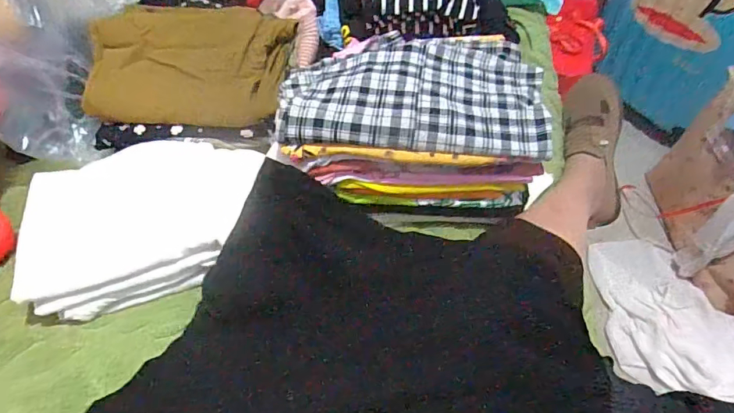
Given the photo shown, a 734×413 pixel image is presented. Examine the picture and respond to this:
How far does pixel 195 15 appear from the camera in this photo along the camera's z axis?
0.59 m

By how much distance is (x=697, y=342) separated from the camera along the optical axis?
870 millimetres

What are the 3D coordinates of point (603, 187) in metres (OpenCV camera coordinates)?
(0.335, -0.027, 0.649)

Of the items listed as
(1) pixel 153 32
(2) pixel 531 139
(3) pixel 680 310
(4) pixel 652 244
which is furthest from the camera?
(4) pixel 652 244

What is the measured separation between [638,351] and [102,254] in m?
0.93

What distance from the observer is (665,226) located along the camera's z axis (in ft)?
3.44

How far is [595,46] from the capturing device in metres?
1.09

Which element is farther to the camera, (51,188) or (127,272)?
(51,188)

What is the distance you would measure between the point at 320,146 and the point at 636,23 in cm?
98.8

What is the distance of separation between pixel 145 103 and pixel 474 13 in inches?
17.67

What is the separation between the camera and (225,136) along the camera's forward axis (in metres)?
0.60

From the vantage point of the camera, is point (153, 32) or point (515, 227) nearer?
point (515, 227)

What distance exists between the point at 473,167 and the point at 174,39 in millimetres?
419

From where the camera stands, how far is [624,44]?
44.73 inches

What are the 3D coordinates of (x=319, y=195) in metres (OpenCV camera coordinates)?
(-0.055, -0.013, 0.525)

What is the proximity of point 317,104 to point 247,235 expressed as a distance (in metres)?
0.16

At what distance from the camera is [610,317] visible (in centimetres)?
94.0

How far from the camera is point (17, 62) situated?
1.916 feet

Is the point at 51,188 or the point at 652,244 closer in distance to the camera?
the point at 51,188

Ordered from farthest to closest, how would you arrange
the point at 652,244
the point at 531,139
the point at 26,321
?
the point at 652,244 → the point at 26,321 → the point at 531,139

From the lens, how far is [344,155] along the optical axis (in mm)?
503

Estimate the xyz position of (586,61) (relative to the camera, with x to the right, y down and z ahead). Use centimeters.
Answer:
(50.6, -33.3, 105.7)

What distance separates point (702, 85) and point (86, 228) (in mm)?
1152
